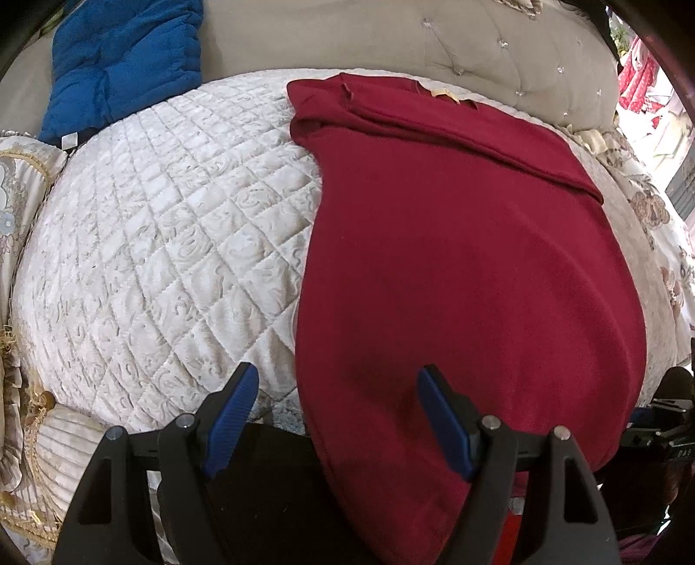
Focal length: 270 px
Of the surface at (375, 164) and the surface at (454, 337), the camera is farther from the surface at (375, 164).
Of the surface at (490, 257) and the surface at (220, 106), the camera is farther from the surface at (220, 106).
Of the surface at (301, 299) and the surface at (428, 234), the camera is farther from the surface at (428, 234).
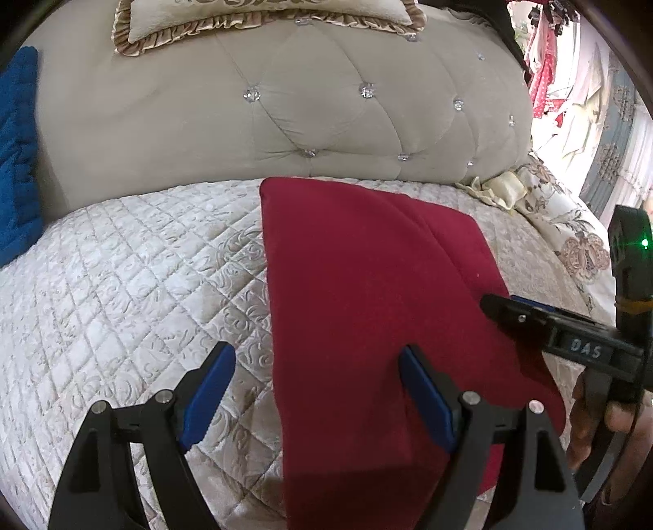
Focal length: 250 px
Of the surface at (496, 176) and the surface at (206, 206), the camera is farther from the surface at (496, 176).
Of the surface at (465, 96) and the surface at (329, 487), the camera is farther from the surface at (465, 96).
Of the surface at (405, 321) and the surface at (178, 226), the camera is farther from the surface at (178, 226).
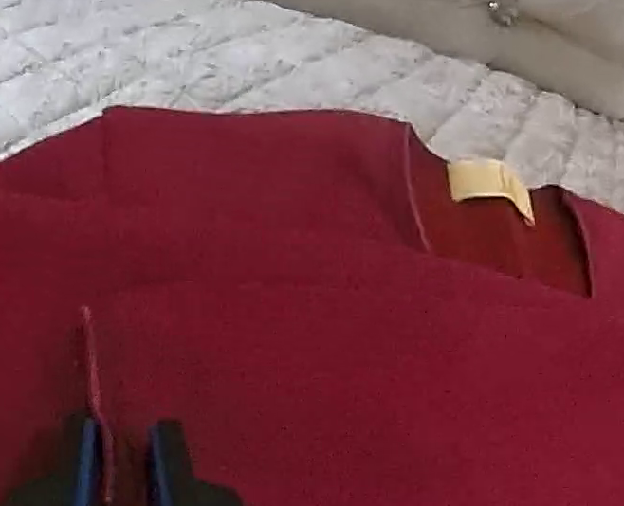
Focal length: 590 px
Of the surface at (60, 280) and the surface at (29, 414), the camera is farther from the surface at (60, 280).
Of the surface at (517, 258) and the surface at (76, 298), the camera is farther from the surface at (517, 258).
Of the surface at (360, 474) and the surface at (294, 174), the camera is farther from the surface at (294, 174).
